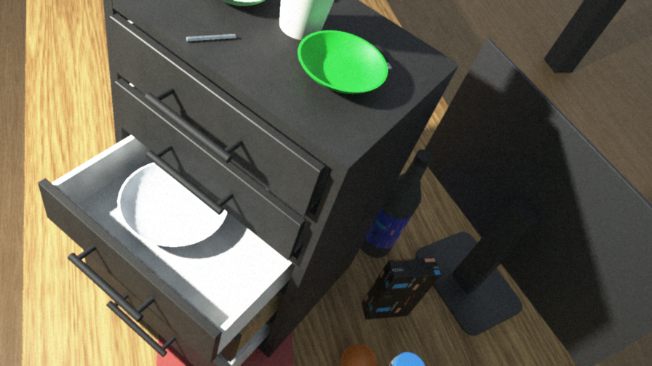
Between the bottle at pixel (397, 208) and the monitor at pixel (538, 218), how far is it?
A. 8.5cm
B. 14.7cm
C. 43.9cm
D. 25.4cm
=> D
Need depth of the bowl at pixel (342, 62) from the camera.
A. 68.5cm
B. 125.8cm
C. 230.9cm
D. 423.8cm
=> A
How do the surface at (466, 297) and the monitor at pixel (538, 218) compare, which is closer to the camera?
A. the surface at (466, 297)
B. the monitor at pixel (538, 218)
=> B
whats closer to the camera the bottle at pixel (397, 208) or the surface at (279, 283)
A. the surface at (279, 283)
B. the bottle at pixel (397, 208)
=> A
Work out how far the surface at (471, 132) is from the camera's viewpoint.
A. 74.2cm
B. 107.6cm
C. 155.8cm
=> B
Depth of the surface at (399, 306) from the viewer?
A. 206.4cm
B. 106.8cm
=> B
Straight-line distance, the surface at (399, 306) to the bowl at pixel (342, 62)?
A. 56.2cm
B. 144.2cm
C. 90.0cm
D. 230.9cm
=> A
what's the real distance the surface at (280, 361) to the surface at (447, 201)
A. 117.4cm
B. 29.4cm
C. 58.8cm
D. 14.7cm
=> C
